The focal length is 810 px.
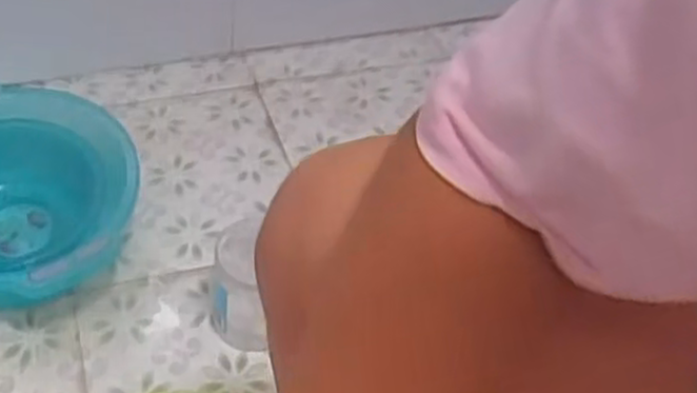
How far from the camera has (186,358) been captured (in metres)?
0.864

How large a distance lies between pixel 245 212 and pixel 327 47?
15.50 inches

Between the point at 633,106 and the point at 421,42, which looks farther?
the point at 421,42

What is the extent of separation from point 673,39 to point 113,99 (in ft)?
3.358

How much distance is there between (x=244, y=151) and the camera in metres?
1.095

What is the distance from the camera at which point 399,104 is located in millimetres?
1169

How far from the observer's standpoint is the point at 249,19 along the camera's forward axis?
126.3cm

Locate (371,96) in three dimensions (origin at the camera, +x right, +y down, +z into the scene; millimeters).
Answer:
(30, -145, 1195)

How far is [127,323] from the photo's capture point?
0.891 m

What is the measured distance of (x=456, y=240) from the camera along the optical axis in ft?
0.967

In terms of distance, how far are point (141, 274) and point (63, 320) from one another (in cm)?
10.3

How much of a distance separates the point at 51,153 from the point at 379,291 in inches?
30.59

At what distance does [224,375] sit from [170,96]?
47.2 cm

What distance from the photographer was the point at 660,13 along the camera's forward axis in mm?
237

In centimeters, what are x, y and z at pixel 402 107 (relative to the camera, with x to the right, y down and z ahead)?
(7.3, -12.5, 116.9)

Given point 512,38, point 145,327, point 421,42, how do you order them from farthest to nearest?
point 421,42
point 145,327
point 512,38

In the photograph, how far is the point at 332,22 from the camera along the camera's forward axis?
50.66 inches

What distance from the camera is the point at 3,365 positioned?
0.831 m

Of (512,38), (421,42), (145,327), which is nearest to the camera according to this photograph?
(512,38)

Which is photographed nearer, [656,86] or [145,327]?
[656,86]

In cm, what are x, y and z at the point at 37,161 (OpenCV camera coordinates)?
(-38.8, -4.2, 96.9)

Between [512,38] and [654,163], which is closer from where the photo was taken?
[654,163]

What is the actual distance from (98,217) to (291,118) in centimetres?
32.9
